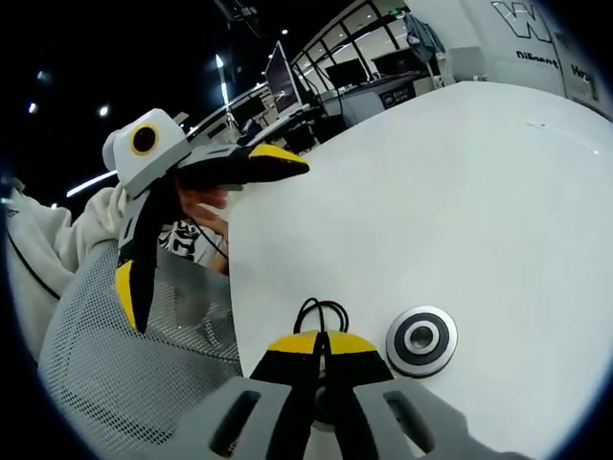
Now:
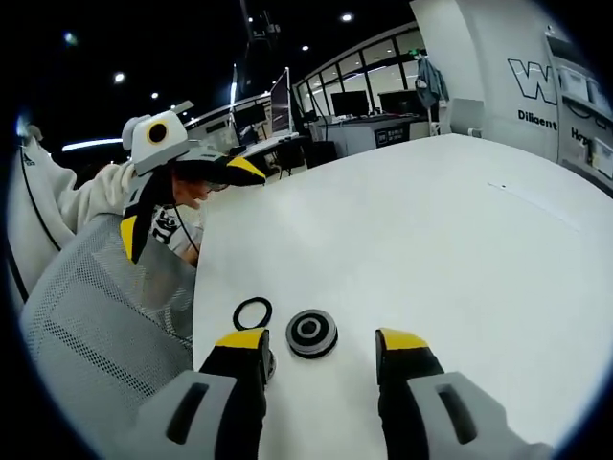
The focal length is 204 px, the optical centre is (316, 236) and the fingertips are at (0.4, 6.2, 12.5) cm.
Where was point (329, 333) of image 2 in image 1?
[450, 341]
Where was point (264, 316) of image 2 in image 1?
[341, 325]
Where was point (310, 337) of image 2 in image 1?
[426, 352]
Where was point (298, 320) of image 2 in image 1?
[402, 327]
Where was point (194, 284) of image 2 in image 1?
[230, 294]
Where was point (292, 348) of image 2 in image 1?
[396, 367]
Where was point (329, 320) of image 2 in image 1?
[447, 322]
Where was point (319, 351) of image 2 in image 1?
[437, 368]
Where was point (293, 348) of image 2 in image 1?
[398, 367]
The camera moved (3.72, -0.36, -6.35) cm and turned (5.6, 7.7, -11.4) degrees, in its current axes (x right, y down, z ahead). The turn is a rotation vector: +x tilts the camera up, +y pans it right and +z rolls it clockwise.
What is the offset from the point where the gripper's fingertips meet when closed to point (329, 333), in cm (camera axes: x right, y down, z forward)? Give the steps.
In image 1: (450, 341)
Lens distortion: too large to triangulate
Depth ≈ 14.6 cm
Right of the camera ≈ 1.0 cm
Down from the camera ≈ 7.5 cm
Offset = (right, down, depth) − fingertips = (1.0, 7.5, 14.6) − (0.4, 6.2, 12.5) = (0.6, 1.3, 2.1) cm
Between the fingers? no
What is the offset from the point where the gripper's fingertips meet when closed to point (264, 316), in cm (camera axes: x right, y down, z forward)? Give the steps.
In image 1: (341, 325)
Lens distortion: small
Corrected for the turn = (341, 325) rotated by (-5.6, -7.7, 11.4) degrees = (293, 350)
Shift in y = 350 − 316 = 34 px
Pixels from centre = 350 − 236 = 114 px
Depth = (focal length × move down − pixels from centre × move ahead) / shift = (204 × (-0.36) − 114 × (-6.35)) / 34 = (-73.44 − (-723.9)) / 34 = 650.46 / 34 = 19.1 cm
Right of the camera ≈ -5.3 cm
Down from the camera ≈ 8.2 cm
Offset = (right, down, depth) − fingertips = (-5.3, 8.2, 19.1) − (0.4, 6.2, 12.5) = (-5.7, 2.0, 6.6) cm
Between the fingers? no
